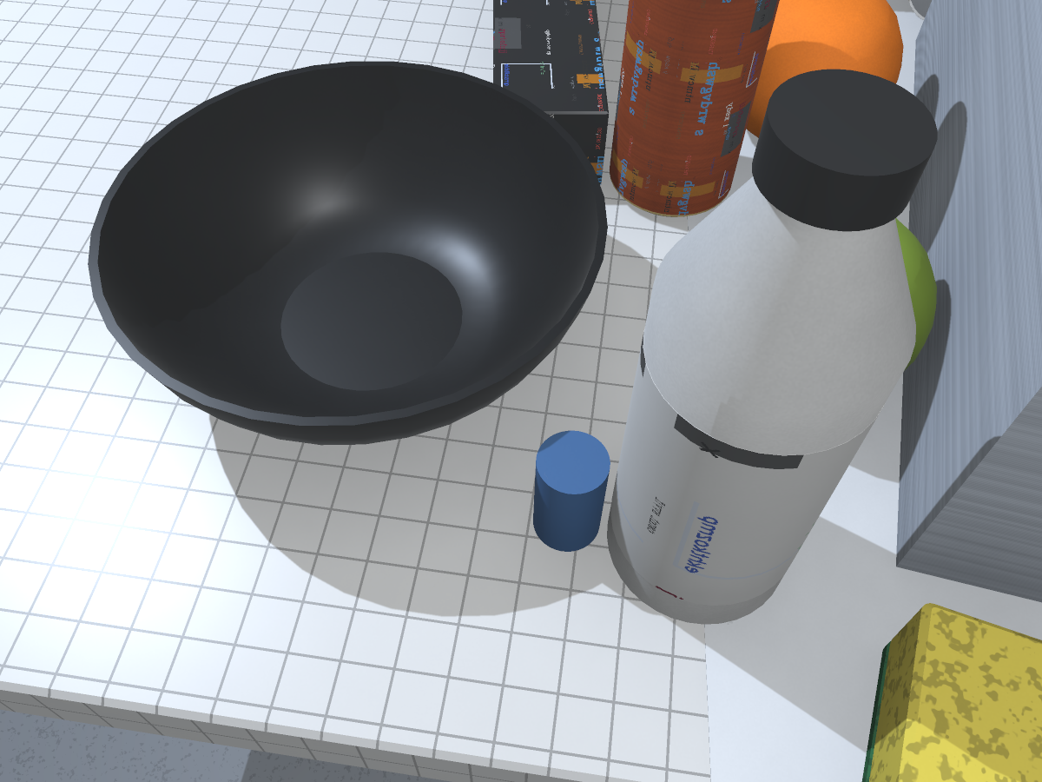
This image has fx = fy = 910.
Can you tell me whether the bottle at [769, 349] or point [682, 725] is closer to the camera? the bottle at [769, 349]
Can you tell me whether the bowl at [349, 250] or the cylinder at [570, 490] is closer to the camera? the cylinder
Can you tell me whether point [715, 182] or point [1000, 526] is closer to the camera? point [1000, 526]
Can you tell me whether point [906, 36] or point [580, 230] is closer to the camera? point [580, 230]
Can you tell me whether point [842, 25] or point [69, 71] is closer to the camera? point [842, 25]
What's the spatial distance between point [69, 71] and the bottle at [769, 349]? 15.7 inches
